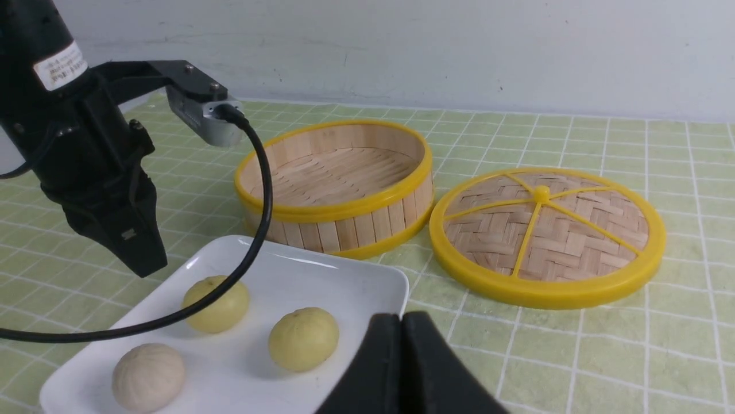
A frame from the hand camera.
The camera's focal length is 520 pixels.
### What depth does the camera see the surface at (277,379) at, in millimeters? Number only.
405

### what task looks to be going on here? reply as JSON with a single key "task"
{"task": "likely moving the rounded items between the white dish and the open basket"}

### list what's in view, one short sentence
There's a white dish, three rounded bun-like items, a yellow-rimmed round basket, a woven lid, a black robot arm with a cable, and a dark gripper tip at the bottom edge.

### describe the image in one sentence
A black robotic arm with a cable reaches in beside a white dish of three rounded, bun-like items, with a yellow-rimmed round basket and a matching woven lid behind on a green surface with a line pattern.

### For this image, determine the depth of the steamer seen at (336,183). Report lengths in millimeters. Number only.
606

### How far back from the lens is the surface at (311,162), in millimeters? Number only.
647

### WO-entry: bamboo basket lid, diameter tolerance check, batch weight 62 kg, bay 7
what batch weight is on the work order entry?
62 kg

